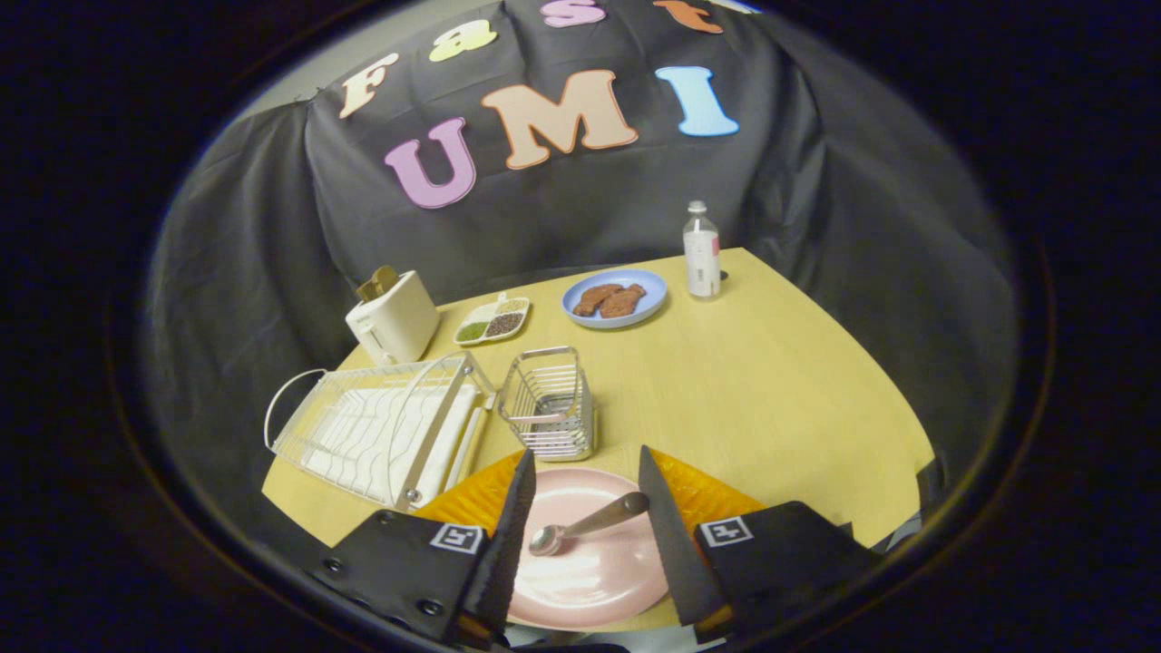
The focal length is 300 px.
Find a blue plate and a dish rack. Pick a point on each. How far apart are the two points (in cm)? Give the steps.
Blue plate: at (622, 277), depth ≈ 63.9 cm
Dish rack: at (376, 436), depth ≈ 38.0 cm
Gap in the image plane ≈ 54.9 cm
Depth gap = 63.9 - 38.0 = 25.9 cm
Distance = sqrt(gap in the image plane^2 + depth gap^2) = sqrt(54.9^2 + 25.9^2) = 60.7 cm
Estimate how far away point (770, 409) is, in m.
0.297
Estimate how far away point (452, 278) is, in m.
0.922
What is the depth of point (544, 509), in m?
0.262
